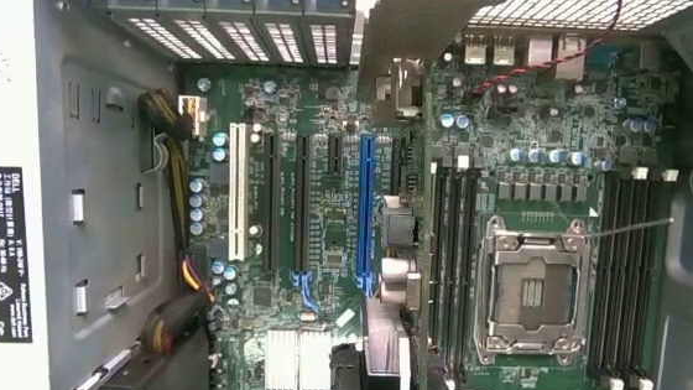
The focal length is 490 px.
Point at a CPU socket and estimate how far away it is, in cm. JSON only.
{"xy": [533, 273], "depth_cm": 32.8}
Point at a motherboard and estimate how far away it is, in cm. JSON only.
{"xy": [530, 164], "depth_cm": 32.1}
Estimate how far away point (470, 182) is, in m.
0.317
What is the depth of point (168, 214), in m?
0.304
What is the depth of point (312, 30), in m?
0.227
